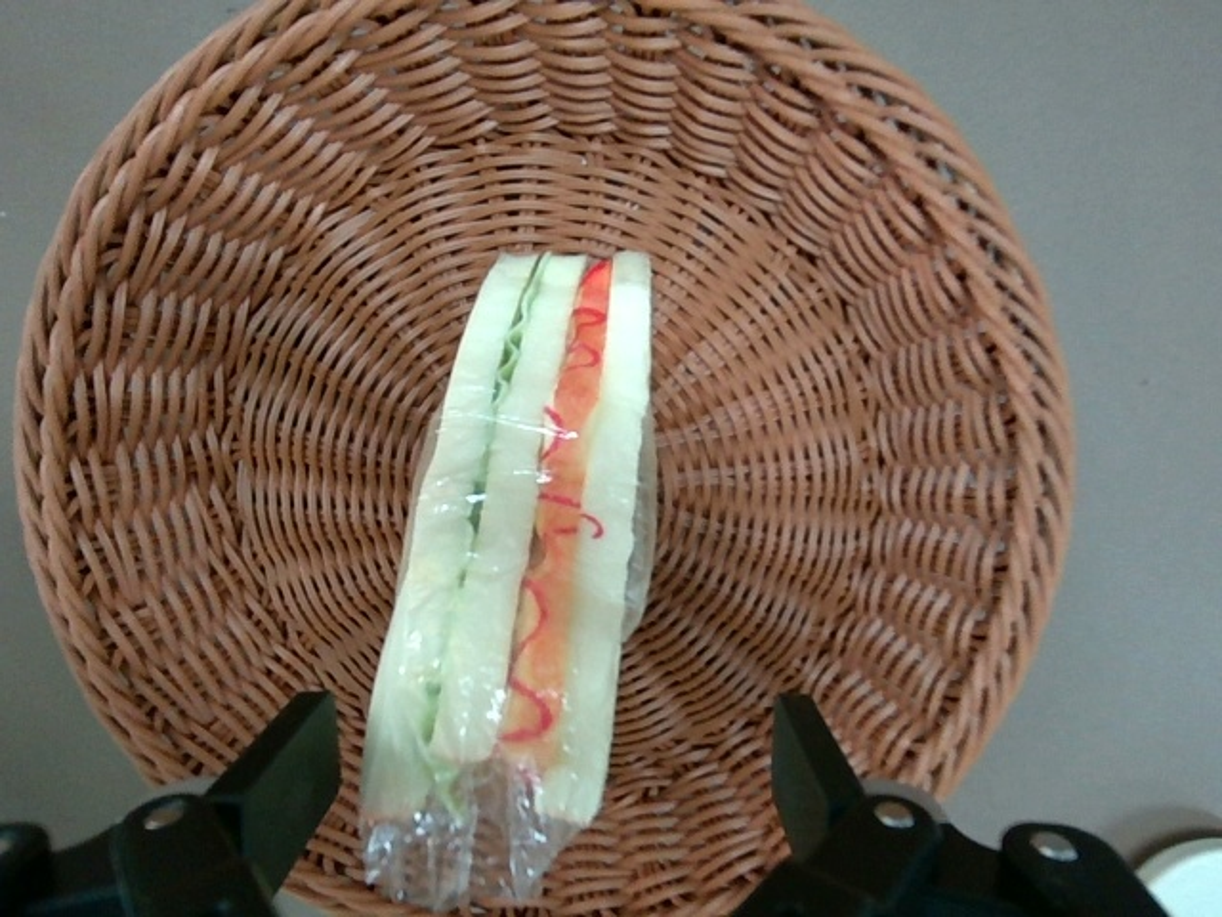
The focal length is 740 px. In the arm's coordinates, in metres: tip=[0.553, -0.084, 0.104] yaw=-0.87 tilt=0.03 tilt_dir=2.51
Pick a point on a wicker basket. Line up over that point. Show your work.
Wicker basket: pixel (277, 239)
Spot straight below the gripper: (561, 705)
Gap right in the picture: about -0.092 m
Gap up in the picture: about 0.111 m
Picture right, in the arm's axes = (cos(yaw), sin(yaw)) = (cos(-0.87), sin(-0.87)) = (0.645, -0.764)
Picture up, in the arm's axes = (-sin(yaw), cos(yaw)) = (0.764, 0.645)
Move = gap right * picture right + gap up * picture up = -0.092 * (0.645, -0.764) + 0.111 * (0.764, 0.645) = (0.025, 0.142) m
Goal = tip + move = (0.553, -0.084) + (0.025, 0.142) = (0.578, 0.058) m
Distance to move = sqrt(0.025^2 + 0.142^2) = 0.144 m
Lined up to begin with (within 0.02 m)? 0.144 >= 0.02, so no
